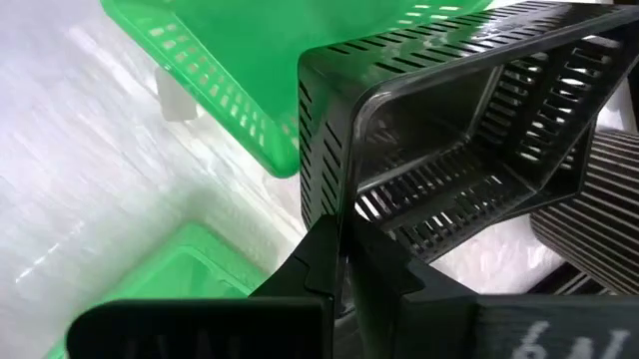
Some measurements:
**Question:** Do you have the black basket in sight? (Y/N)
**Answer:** Y

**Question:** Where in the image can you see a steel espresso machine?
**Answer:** There isn't a steel espresso machine in this view.

